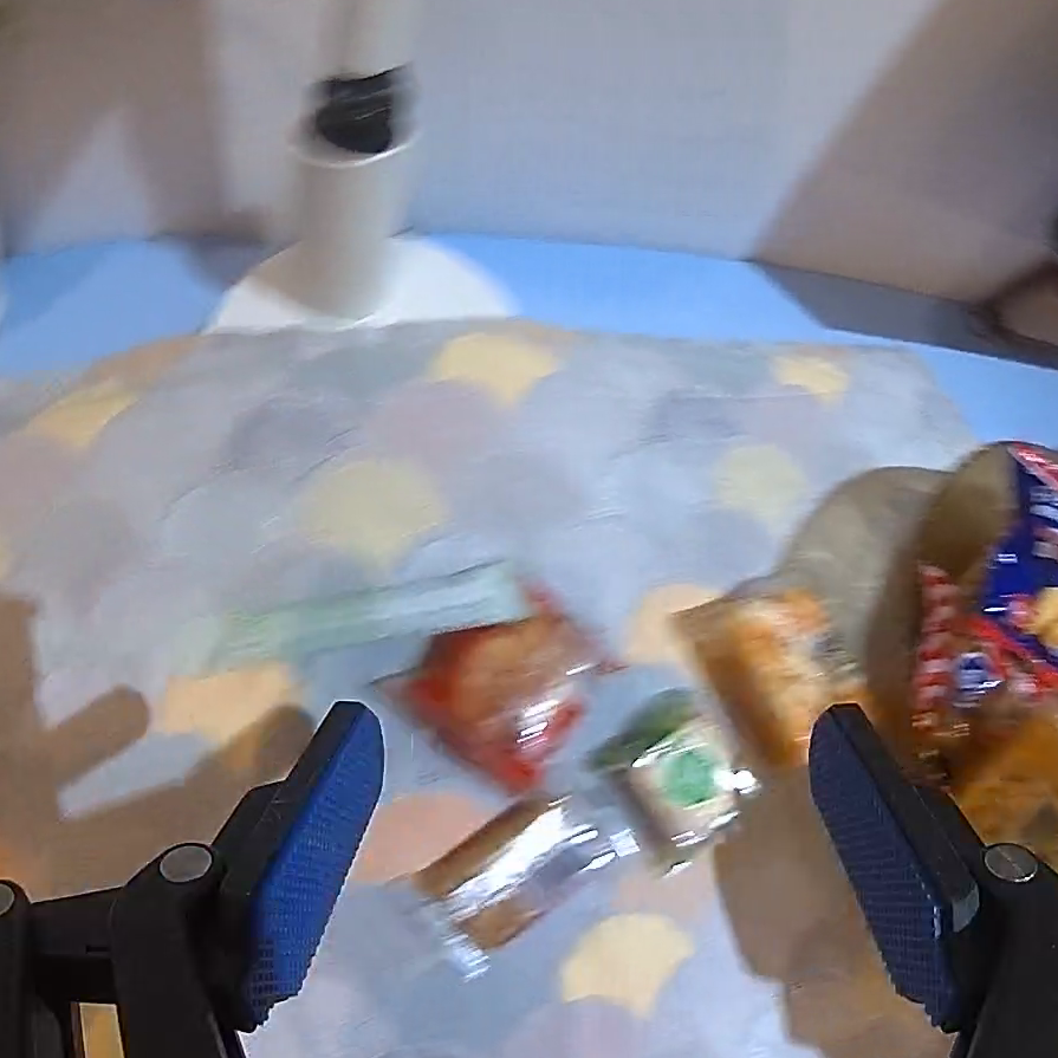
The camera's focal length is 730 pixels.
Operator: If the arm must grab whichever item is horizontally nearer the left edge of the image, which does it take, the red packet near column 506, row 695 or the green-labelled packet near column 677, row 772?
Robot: the red packet
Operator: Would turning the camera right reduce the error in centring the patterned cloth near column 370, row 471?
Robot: no
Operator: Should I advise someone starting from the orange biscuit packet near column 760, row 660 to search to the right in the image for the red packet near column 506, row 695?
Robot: no
